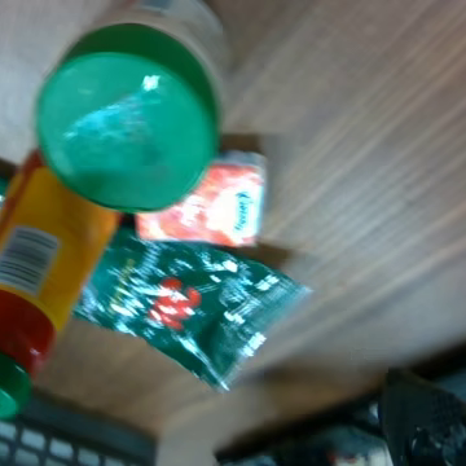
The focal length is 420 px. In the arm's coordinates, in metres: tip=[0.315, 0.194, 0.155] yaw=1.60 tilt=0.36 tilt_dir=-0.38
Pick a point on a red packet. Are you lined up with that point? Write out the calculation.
Red packet: pixel (216, 218)
Where the gripper would land: (210, 180)
Offset right in the image ~ 0.001 m
Offset up in the image ~ -0.073 m
Image right, in the arm's axes = (cos(yaw), sin(yaw)) = (cos(1.60), sin(1.60)) = (-0.029, 1.000)
Image up, in the arm's axes = (-sin(yaw), cos(yaw)) = (-1.000, -0.029)
Move = offset right * image right + offset up * image up = 0.001 * (-0.029, 1.000) + (-0.073) * (-1.000, -0.029) = (0.073, 0.003) m
Goal = tip + move = (0.315, 0.194) + (0.073, 0.003) = (0.388, 0.197) m
Length of the move = sqrt(0.073**2 + 0.003**2) = 0.073 m
Lined up (within 0.02 m)? 0.073 >= 0.02, so no
